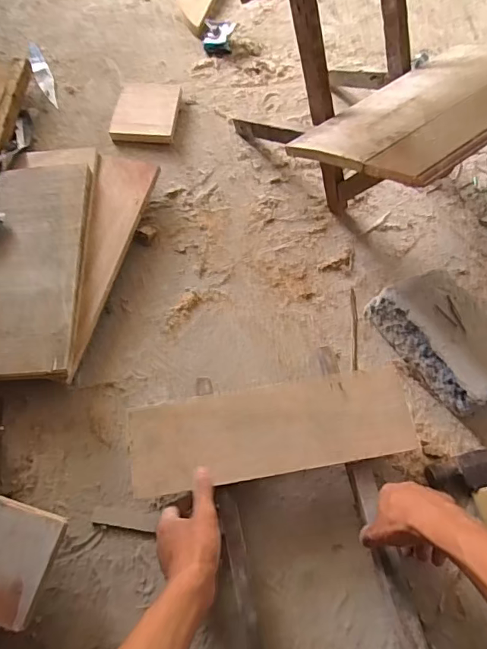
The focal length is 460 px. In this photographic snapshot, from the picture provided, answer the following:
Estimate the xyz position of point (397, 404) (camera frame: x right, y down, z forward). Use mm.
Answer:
(194, 101, 587)

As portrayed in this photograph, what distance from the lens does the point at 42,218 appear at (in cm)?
70.8

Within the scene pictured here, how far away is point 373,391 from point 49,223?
1.741 feet

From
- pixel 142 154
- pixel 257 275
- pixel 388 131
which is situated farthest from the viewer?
pixel 142 154

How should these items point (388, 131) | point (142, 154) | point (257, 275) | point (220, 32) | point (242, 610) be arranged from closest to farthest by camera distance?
point (242, 610)
point (388, 131)
point (257, 275)
point (142, 154)
point (220, 32)

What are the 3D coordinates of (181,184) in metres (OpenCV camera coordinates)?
(-0.107, -0.241, 0.802)

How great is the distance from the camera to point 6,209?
28.27 inches

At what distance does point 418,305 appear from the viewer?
2.130 feet

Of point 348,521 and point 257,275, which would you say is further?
point 257,275

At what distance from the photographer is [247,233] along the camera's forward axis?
76.9 centimetres

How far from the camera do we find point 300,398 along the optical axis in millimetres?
600

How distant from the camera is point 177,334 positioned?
69.7cm

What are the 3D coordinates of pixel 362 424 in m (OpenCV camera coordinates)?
(0.150, 0.127, 0.585)

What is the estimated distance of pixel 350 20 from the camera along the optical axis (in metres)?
0.989

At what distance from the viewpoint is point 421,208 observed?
80.1 centimetres

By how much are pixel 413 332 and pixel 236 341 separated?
0.832 ft

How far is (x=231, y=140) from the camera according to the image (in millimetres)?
846

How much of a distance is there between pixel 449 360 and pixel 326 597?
0.340m

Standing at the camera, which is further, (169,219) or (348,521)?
(169,219)

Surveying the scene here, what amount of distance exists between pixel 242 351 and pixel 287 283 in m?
0.135

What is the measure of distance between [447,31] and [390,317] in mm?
702

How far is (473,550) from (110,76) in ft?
3.137

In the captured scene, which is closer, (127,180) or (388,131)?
(388,131)
